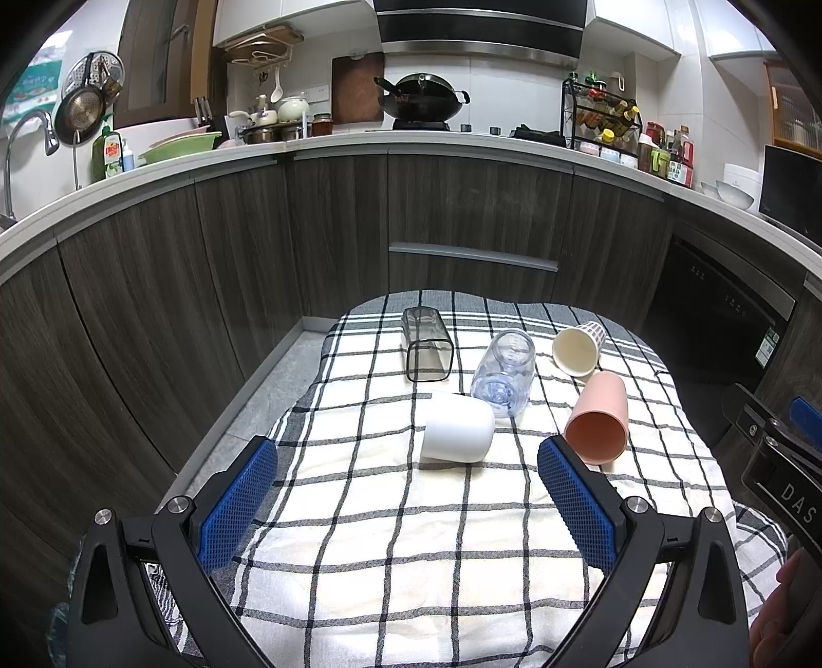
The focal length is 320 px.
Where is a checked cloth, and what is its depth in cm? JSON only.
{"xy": [401, 519], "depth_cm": 25.8}
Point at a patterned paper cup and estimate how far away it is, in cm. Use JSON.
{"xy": [578, 347], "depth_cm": 41.1}
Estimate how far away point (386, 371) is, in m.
0.433
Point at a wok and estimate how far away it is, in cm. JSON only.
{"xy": [424, 98], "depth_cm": 86.7}
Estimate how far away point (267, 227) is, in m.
0.950
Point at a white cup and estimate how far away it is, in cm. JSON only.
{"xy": [456, 429], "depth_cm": 28.0}
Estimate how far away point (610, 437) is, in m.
0.294
